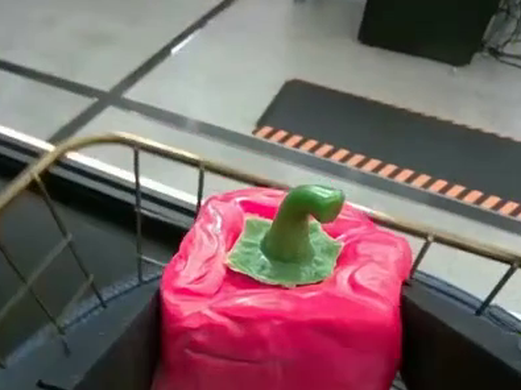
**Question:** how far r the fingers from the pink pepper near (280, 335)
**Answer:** 2.2 centimetres.

